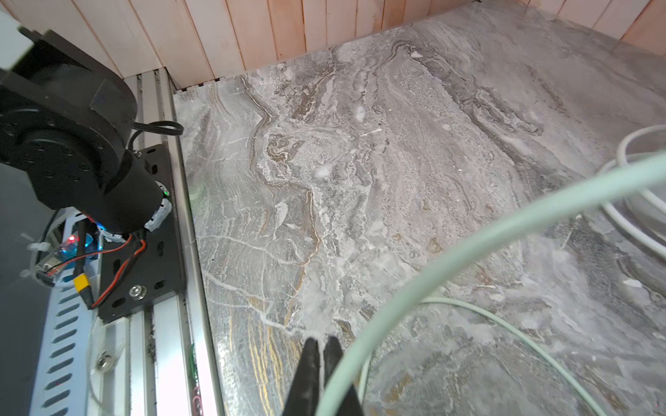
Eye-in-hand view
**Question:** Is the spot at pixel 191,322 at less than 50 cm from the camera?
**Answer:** yes

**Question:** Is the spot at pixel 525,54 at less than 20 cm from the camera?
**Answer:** no

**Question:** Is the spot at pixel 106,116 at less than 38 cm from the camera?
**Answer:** yes

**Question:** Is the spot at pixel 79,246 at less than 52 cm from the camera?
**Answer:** yes

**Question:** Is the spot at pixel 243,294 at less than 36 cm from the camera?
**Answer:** yes

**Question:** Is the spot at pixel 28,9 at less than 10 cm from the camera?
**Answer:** no

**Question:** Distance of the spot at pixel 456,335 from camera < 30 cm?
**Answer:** yes

